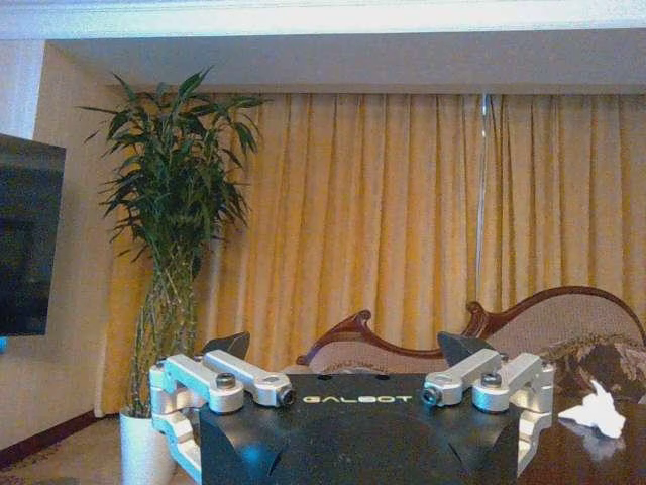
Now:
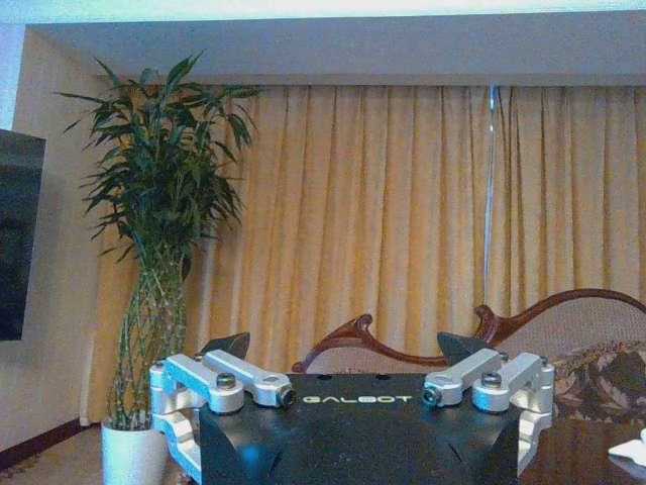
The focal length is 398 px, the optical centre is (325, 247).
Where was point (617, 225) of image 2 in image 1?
[602, 226]
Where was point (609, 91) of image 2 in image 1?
[595, 99]
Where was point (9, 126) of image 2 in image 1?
[30, 136]
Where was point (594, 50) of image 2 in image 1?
[577, 62]
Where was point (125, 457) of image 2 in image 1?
[142, 443]
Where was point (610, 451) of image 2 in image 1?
[559, 415]
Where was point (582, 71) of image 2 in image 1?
[568, 81]
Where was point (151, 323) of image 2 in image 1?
[165, 320]
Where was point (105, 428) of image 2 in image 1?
[123, 417]
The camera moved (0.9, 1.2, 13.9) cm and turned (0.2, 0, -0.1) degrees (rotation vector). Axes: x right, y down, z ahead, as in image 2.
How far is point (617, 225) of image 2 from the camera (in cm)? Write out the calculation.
In image 1: (602, 226)
Lens distortion: small
Without the rotation = (602, 226) rotated by (-0.2, 0, 0.1) degrees = (602, 228)
Shift in x = 602 - 617 = -15 px
Pixels from centre = 602 - 325 = 277 px
Depth = (focal length * move right - pixels from centre * move ahead) / shift = (398 * 0.9 - 277 * 13.9) / (-15) = (358.2 - 3850.3) / (-15) = -3492.1 / (-15) = 232.8 cm
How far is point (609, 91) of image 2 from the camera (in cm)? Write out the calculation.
In image 1: (595, 99)
Lens distortion: small
Without the rotation = (595, 99) rotated by (-0.2, 0, 0.1) degrees = (595, 101)
Shift in x = 595 - 609 = -14 px
Pixels from centre = 595 - 325 = 270 px
Depth = (focal length * move right - pixels from centre * move ahead) / shift = (398 * 0.9 - 270 * 13.9) / (-14) = (358.2 - 3753) / (-14) = -3394.8 / (-14) = 242.5 cm
